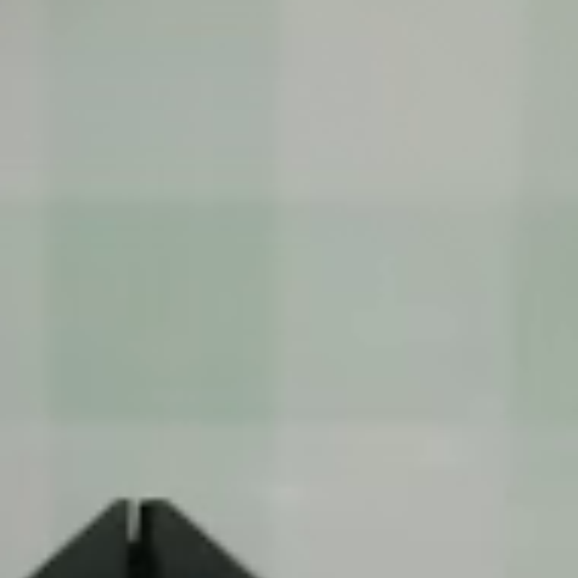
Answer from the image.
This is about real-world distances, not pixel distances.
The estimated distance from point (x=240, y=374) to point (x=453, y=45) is 7 centimeters.
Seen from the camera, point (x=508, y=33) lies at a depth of 25 centimeters.
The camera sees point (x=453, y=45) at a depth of 25 centimeters.
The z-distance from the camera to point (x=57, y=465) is 26 centimeters.
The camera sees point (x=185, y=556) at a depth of 17 centimeters.
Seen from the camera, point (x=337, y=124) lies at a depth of 25 centimeters.
